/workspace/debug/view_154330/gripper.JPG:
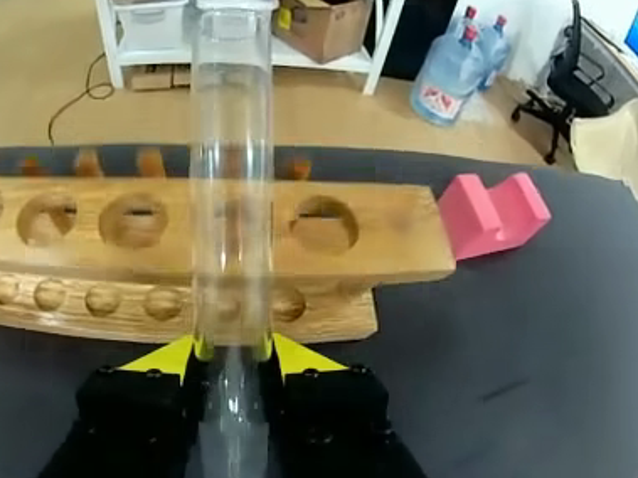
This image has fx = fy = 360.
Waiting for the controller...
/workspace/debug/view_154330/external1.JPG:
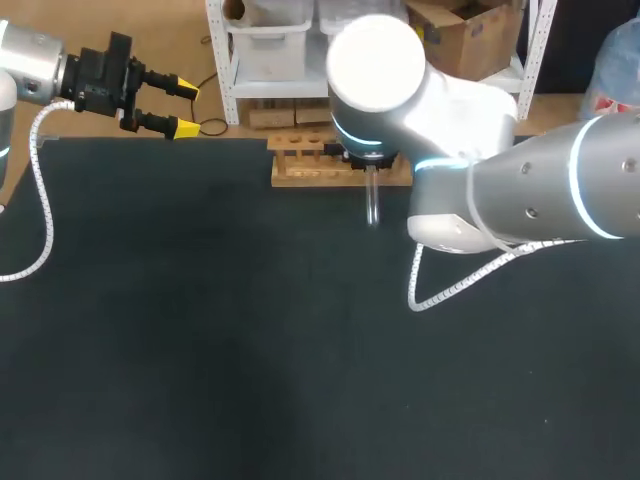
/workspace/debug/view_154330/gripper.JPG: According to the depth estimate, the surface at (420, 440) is 16.6 cm from the camera.
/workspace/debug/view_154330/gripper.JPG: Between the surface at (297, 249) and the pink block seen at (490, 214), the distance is 15.2 cm.
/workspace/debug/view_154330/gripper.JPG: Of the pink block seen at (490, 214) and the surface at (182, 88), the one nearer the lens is the pink block seen at (490, 214).
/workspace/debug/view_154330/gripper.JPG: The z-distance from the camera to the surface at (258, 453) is 9.1 cm.
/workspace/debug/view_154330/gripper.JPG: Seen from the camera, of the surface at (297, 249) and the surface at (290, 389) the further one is the surface at (297, 249).
